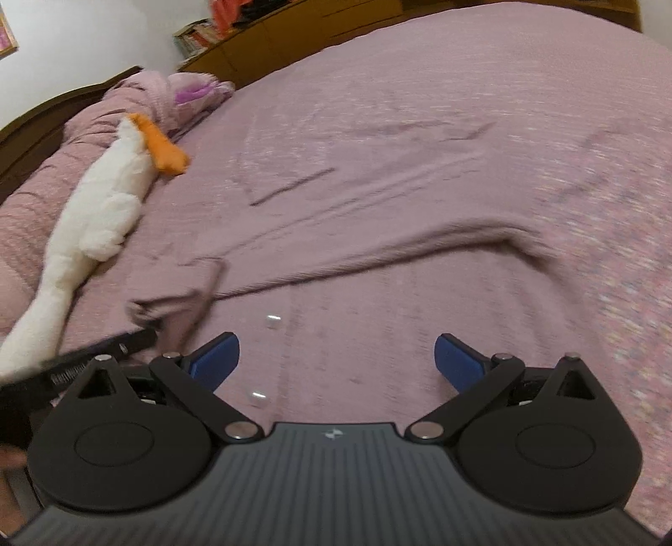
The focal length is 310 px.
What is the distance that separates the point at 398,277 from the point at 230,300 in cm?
16.3

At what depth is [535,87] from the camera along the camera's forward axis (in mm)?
325

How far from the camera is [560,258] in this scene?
169 millimetres

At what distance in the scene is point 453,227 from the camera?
217 mm

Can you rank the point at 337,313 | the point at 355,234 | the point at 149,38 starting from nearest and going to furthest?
the point at 337,313, the point at 355,234, the point at 149,38

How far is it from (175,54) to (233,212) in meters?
2.611

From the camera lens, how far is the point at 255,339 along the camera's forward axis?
243 millimetres

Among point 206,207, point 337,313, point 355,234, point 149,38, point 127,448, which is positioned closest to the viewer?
point 127,448

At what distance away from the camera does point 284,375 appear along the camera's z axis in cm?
20.9

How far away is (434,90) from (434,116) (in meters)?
0.101

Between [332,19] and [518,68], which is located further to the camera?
[332,19]

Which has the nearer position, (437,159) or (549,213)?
(549,213)

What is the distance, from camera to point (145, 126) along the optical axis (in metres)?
0.729

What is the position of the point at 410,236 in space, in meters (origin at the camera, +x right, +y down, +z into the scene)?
(0.056, -0.020, 0.232)

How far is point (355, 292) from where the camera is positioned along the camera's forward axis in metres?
0.233

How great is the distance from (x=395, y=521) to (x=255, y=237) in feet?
1.084

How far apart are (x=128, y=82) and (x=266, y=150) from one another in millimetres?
983

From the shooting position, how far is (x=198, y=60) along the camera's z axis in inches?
75.62

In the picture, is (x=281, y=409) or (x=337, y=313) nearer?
(x=281, y=409)

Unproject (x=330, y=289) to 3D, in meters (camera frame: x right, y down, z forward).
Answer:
(-0.005, 0.021, 0.247)

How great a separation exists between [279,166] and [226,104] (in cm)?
107.1

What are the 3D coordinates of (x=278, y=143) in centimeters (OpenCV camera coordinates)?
(-10.5, -21.3, 52.6)

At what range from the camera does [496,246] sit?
204 mm
